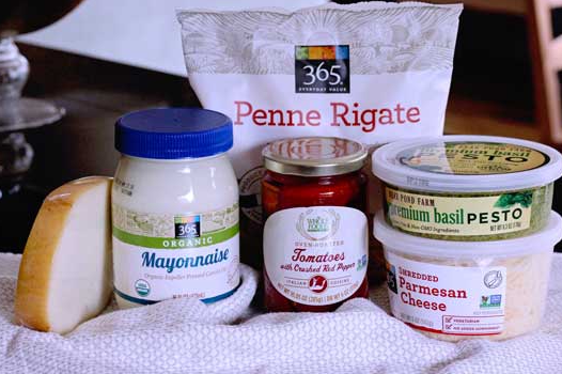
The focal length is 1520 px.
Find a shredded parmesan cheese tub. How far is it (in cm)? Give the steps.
Position in the image: (468, 282)
Opposite edges: (389, 282), (547, 282)
Apparent size = 547 - 389 = 158 px
True size ≈ 10.2 cm
Depth = focal length · true size / apparent size = 1520 · 10.2 / 158 = 98.1 cm
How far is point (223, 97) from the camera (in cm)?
106.5
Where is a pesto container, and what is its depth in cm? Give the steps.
Position in the image: (467, 187)
Opposite edges: (384, 185), (552, 187)
Apparent size = √((552 - 384)² + (187 - 185)²) = 168 px
True size ≈ 10.8 cm
Depth = focal length · true size / apparent size = 1520 · 10.8 / 168 = 97.7 cm
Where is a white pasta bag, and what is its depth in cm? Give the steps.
Position in the image: (321, 77)
Opposite edges: (199, 96), (451, 58)
Apparent size = √((451 - 199)² + (96 - 58)²) = 255 px
True size ≈ 17.8 cm
Depth = focal length · true size / apparent size = 1520 · 17.8 / 255 = 106.1 cm
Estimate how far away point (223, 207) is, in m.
0.98
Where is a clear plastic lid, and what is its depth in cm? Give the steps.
Position in the image: (470, 247)
Opposite edges: (380, 240), (560, 238)
Apparent size = √((560 - 380)² + (240 - 238)²) = 180 px
True size ≈ 11.5 cm
Depth = focal length · true size / apparent size = 1520 · 11.5 / 180 = 97.1 cm
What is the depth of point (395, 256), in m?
1.00
